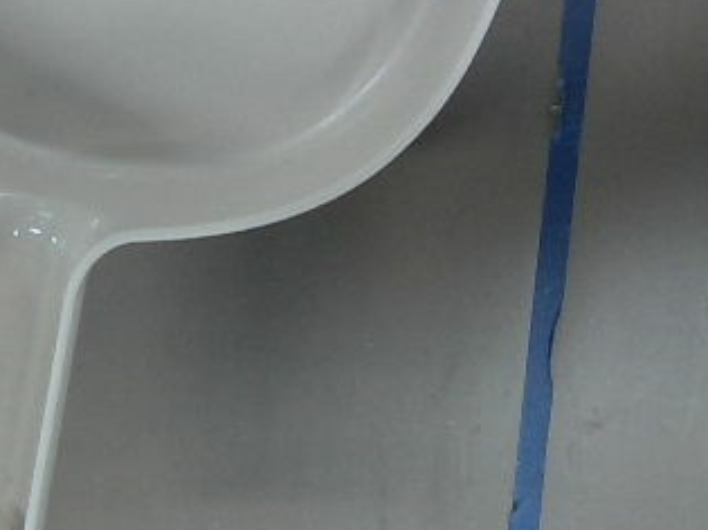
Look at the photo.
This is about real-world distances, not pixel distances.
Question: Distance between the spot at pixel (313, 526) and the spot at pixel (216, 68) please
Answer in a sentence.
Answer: In the real scene, the spot at pixel (313, 526) and the spot at pixel (216, 68) are separated by 6.1 inches, point to point.

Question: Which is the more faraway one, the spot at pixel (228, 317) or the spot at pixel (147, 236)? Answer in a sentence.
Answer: Of the spot at pixel (228, 317) and the spot at pixel (147, 236), the camera is farther from the spot at pixel (228, 317).

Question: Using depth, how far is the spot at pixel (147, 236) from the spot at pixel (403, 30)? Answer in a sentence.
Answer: The distance separating the spot at pixel (147, 236) and the spot at pixel (403, 30) is roughly 4.2 inches.

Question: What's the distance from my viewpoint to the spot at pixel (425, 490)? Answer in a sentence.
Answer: The camera is separated from the spot at pixel (425, 490) by 14.0 inches.

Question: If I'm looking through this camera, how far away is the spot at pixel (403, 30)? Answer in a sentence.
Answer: Looking through the camera, the spot at pixel (403, 30) is about 12.6 inches away.

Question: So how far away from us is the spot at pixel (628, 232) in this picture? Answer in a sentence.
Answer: The depth of the spot at pixel (628, 232) is 13.6 inches.

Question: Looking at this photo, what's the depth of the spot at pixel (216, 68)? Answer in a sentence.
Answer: The z-distance from the camera to the spot at pixel (216, 68) is 12.6 inches.

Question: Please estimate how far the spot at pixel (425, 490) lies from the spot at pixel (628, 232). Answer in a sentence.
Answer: The distance from the spot at pixel (425, 490) to the spot at pixel (628, 232) is 4.2 inches.

